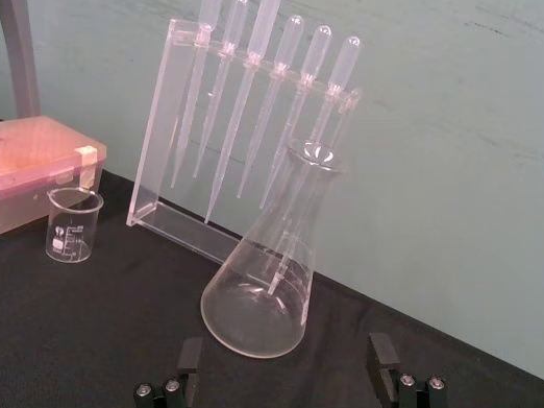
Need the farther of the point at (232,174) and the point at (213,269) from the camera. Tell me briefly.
The point at (232,174) is the more distant one.

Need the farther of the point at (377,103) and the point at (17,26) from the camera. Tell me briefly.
The point at (377,103) is the more distant one.

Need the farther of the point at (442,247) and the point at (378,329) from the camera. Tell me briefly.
The point at (442,247) is the more distant one.

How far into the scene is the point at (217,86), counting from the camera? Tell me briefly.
Somewhere near 345 mm.

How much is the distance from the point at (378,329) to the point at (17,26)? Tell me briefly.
The distance is about 421 mm.

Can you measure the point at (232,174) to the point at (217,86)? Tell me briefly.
Straight line: 304 mm.

